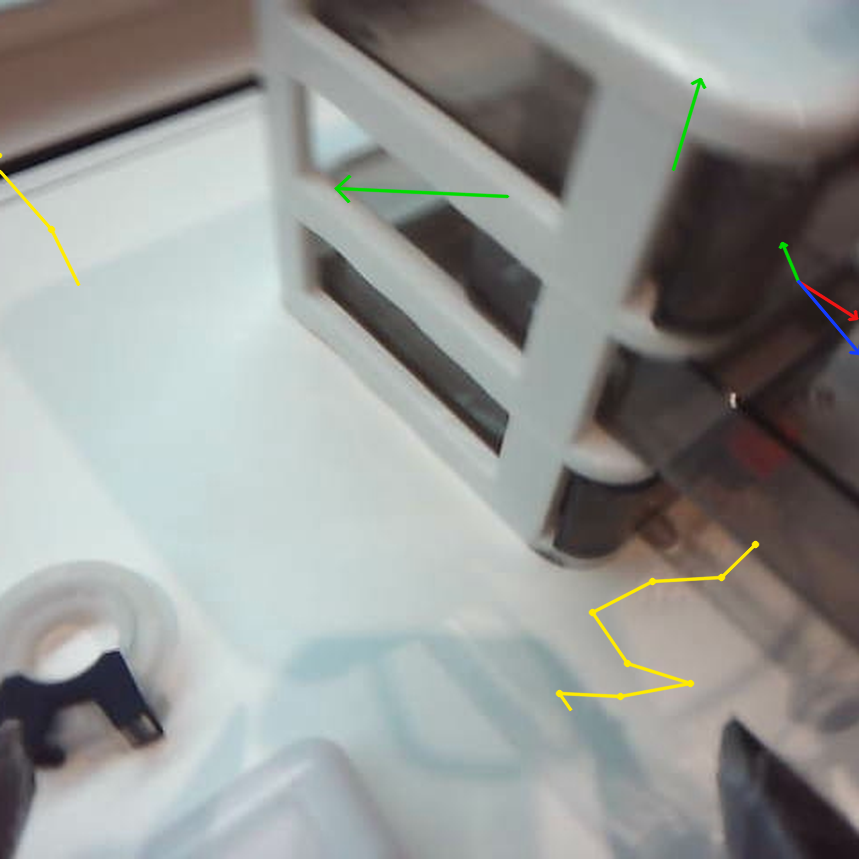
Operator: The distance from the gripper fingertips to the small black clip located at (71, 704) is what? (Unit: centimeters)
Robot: 14.4
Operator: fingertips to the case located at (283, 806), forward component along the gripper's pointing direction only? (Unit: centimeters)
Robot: 6.9
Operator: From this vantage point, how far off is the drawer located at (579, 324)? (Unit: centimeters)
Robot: 18.8
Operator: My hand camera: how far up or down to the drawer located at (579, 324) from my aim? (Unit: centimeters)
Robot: 1.0 up
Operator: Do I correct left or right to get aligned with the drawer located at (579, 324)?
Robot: right
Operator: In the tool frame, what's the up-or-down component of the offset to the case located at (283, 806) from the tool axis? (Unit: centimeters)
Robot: 10.2 down
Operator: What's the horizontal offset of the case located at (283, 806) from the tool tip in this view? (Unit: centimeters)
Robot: 3.3 left
